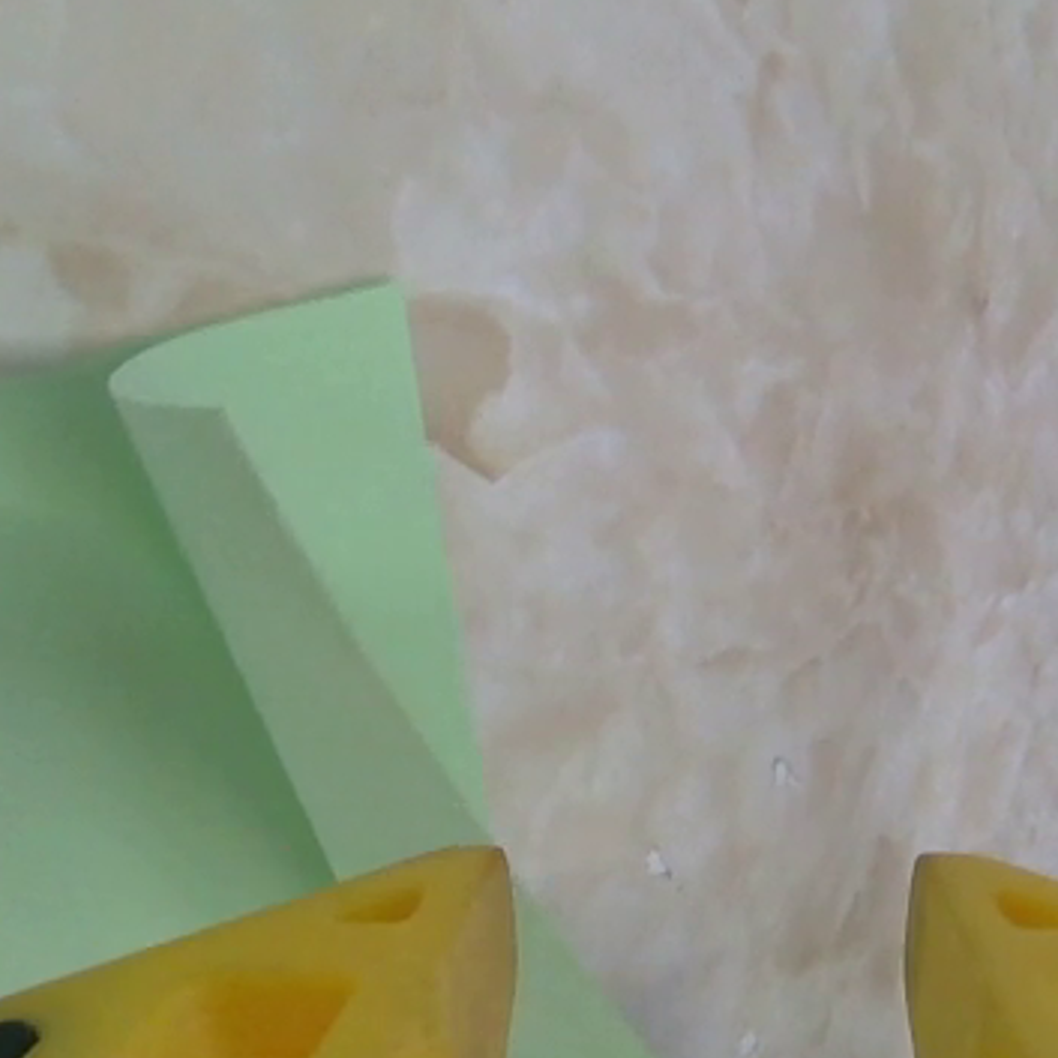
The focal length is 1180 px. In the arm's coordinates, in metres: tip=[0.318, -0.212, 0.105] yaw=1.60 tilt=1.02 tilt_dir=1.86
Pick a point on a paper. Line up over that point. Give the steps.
Paper: at (4, 708)
Spot straight below the gripper: (74, 661)
Offset right in the picture ~ -0.008 m
Offset up in the picture ~ -0.003 m
Picture right, in the arm's axes = (cos(yaw), sin(yaw)) = (cos(1.60), sin(1.60)) = (-0.029, 1.000)
Picture up, in the arm's axes = (-sin(yaw), cos(yaw)) = (-1.000, -0.029)
Move = offset right * picture right + offset up * picture up = -0.008 * (-0.029, 1.000) + (-0.003) * (-1.000, -0.029) = (0.003, -0.008) m
Target = tip + move = (0.318, -0.212) + (0.003, -0.008) = (0.321, -0.220) m
Length of the move = sqrt(0.003**2 + (-0.008)**2) = 0.009 m
Lined up before moving (within 0.02 m)? 0.009 < 0.02, so yes
